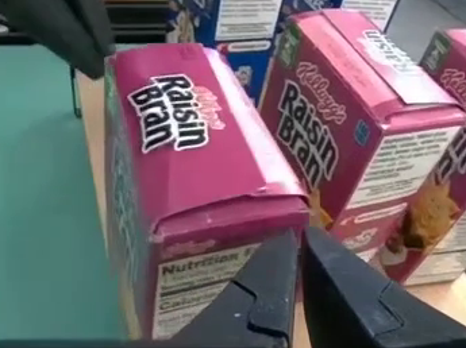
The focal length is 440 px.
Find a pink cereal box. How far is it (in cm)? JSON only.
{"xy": [364, 119], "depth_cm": 14.9}
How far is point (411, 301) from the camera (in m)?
0.069
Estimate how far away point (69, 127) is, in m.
0.340
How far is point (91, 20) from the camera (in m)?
0.163
